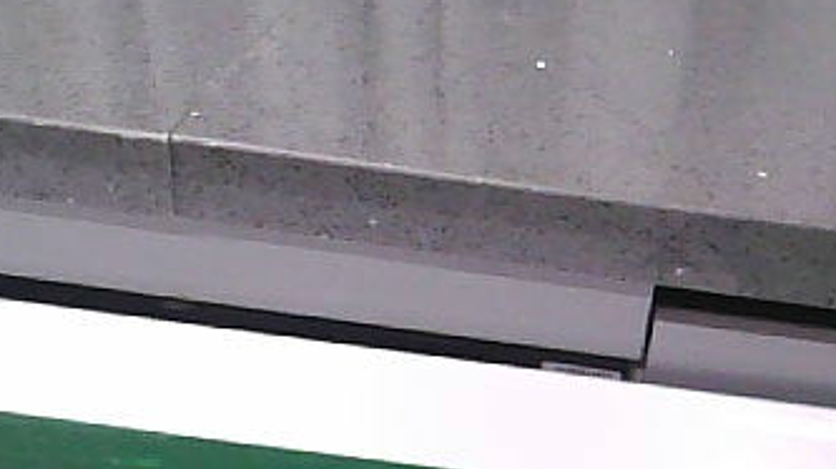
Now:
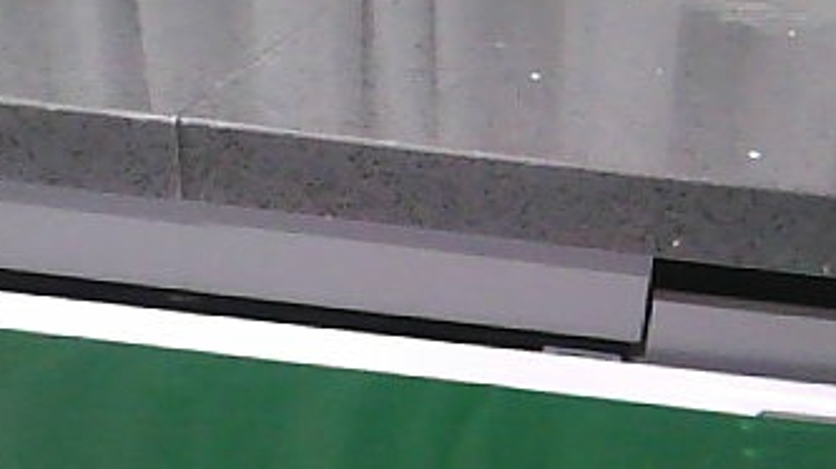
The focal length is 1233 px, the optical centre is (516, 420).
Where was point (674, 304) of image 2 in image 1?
[675, 324]
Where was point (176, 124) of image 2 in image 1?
[168, 142]
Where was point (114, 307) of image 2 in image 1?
[108, 317]
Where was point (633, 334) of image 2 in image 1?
[634, 352]
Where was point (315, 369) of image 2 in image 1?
[308, 454]
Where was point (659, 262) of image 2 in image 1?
[660, 288]
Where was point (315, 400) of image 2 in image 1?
out of view
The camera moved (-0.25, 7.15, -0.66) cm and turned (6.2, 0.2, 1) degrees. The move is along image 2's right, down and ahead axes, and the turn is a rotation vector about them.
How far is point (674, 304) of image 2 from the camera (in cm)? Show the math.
In image 1: (675, 324)
Lens distortion: small
Corrected for the turn = (675, 324) rotated by (-6.2, -0.2, -1) degrees = (670, 455)
Shift in y = 455 - 304 = 151 px
Pixels from centre = 455 - 420 = 35 px
Depth = (focal length * move down - pixels from centre * move ahead) / shift = (1233 * 7.15 - 35 * (-0.66)) / 151 = (8815.95 - (-23.1)) / 151 = 8839.05 / 151 = 58.5 cm
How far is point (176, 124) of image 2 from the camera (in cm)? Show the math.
In image 1: (168, 142)
Lens distortion: small
Corrected for the turn = (168, 142) rotated by (-6.2, -0.2, -1) degrees = (166, 285)
Shift in y = 285 - 124 = 161 px
Pixels from centre = 285 - 420 = -135 px
Depth = (focal length * move down - pixels from centre * move ahead) / shift = (1233 * 7.15 - (-135) * (-0.66)) / 161 = (8815.95 - 89.1) / 161 = 8726.85 / 161 = 54.2 cm
